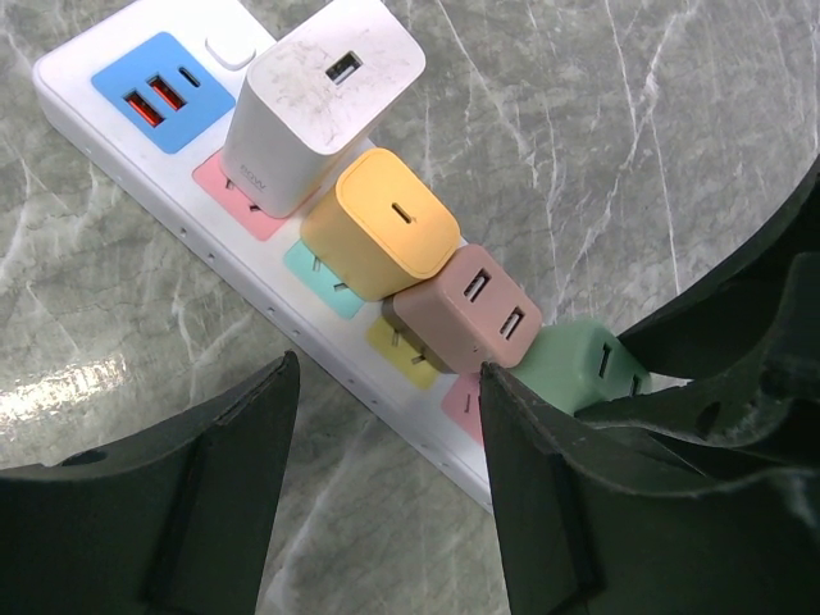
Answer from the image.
Prompt: If the image were wrongly displayed as its mirror image, which way would one look from the pink charger at (x=468, y=317) to find the free pink socket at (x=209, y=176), left or right?
Response: right

Prompt: For someone opposite the camera, to bring the free pink socket closer to the white power strip, should I say move it to your left or right?
Response: left

Prompt: Which has less clearance from the photo's bottom edge, the white power strip or the free pink socket?
Response: the white power strip

Prompt: To carry the pink charger at (x=468, y=317) over to the white charger at (x=323, y=86), should the arm head toward the left side of the frame?
Response: yes

Prompt: Calling sorted(objects, key=lambda o: o.y) on pixel coordinates with y pointing down, which is last, the white charger at (x=323, y=86) or the white power strip?
Response: the white power strip

Prompt: In pixel coordinates where y counts downward from the top row, which of the yellow charger at (x=379, y=229) or the white charger at (x=323, y=86) has the smaller y value?
Response: the white charger

